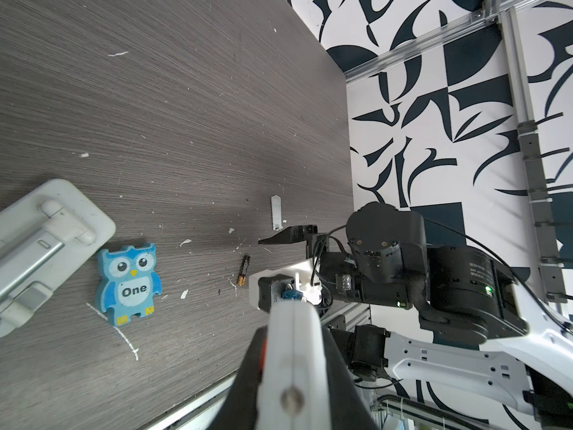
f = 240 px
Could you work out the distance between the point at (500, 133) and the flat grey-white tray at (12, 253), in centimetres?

92 centimetres.

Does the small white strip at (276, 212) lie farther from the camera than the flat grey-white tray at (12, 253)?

Yes.

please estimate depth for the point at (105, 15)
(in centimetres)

26 centimetres.

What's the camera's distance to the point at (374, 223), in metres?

0.23 metres.

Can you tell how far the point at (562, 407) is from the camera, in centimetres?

30 centimetres.

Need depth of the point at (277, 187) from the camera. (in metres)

0.47 metres.

